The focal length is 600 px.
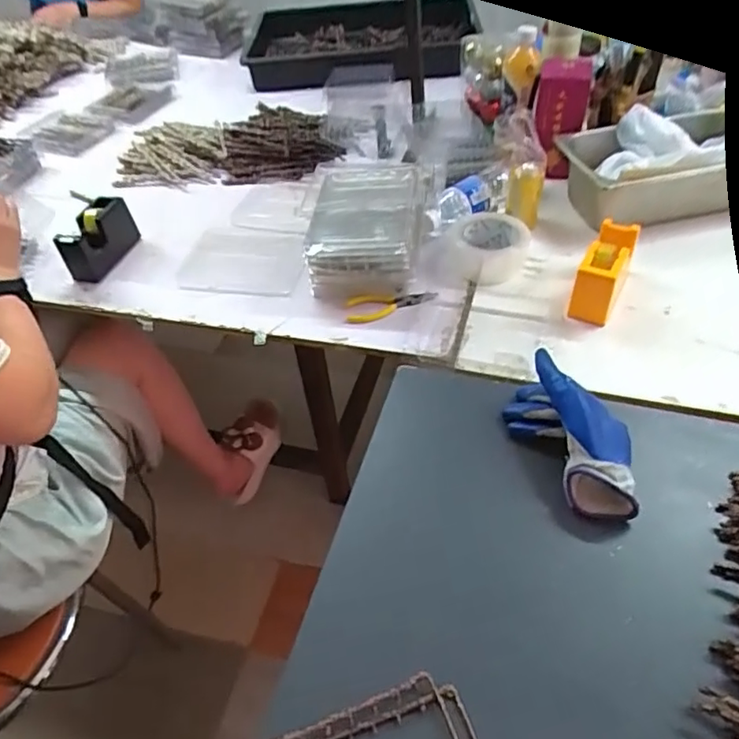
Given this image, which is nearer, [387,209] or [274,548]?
[387,209]

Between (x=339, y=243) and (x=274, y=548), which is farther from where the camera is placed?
(x=274, y=548)

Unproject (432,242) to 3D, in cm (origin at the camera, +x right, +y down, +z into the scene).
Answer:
(9.7, -19.6, 91.9)

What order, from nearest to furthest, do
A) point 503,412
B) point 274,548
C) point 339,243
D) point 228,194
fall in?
point 503,412 < point 339,243 < point 228,194 < point 274,548

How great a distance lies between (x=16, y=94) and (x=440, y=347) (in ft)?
4.181

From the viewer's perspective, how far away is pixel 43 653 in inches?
32.56

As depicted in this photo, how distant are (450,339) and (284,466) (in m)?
0.727

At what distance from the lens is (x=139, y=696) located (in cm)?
111.0

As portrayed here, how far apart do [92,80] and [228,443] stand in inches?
38.95

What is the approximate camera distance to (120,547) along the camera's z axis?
1.168 m

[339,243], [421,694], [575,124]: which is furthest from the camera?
[575,124]

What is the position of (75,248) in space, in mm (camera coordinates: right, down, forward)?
(-436, -179, 884)

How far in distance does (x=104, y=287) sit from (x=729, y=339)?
887 millimetres

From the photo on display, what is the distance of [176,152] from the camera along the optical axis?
1.147 m

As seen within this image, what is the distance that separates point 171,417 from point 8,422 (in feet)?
1.741

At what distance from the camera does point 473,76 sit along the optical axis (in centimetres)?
110.4

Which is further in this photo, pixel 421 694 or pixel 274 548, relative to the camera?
pixel 274 548

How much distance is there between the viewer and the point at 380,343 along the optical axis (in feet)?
2.566

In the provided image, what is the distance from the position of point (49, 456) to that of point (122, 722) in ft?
1.958

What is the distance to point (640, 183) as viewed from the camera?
0.841 metres

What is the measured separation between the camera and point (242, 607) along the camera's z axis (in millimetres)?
1315

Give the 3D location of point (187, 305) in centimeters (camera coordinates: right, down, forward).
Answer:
(-26.9, -9.5, 88.2)

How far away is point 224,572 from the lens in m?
1.333
